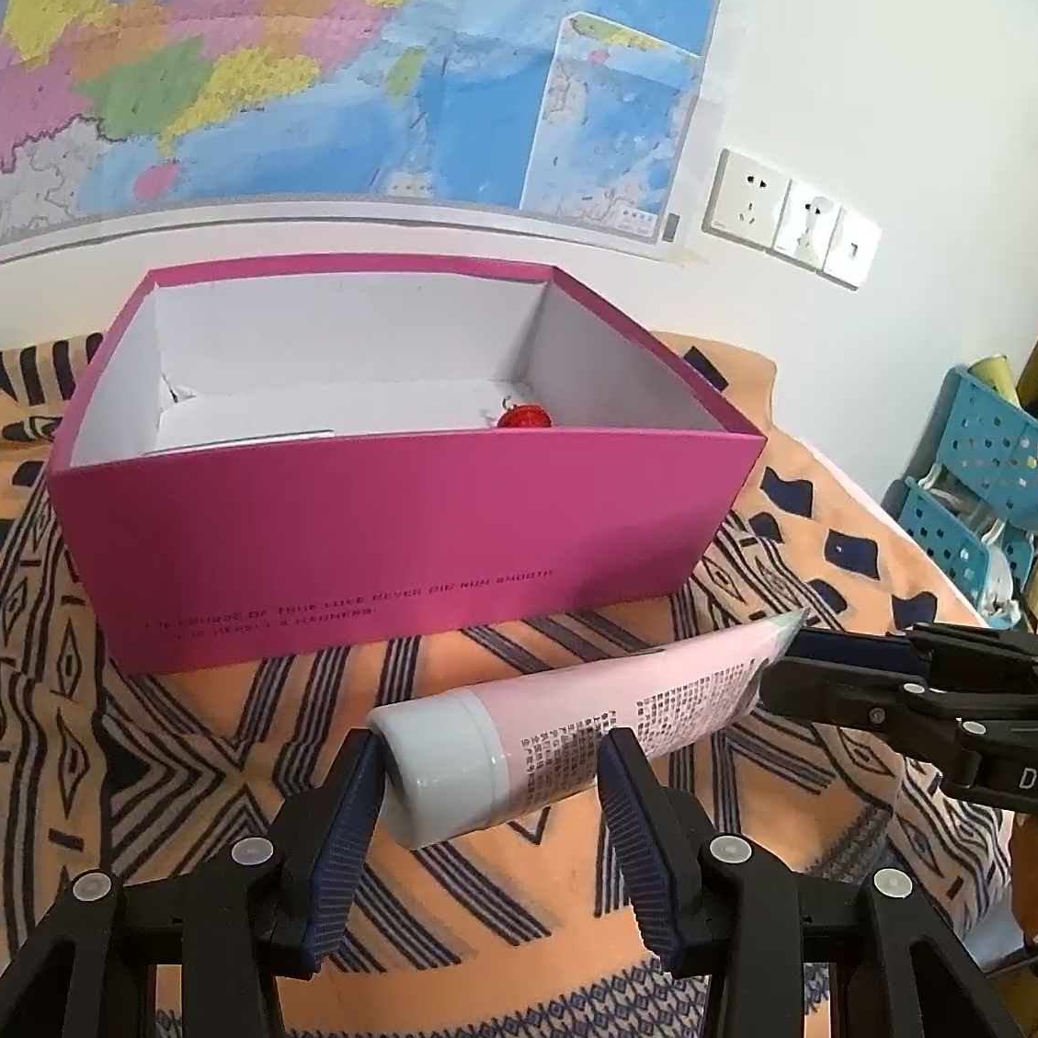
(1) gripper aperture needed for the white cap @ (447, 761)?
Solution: 2.4 cm.
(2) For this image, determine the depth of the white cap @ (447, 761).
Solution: 10.8 cm.
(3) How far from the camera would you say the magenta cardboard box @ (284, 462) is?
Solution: 16.3 cm.
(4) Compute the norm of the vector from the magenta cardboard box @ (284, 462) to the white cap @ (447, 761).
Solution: 10.7 cm.
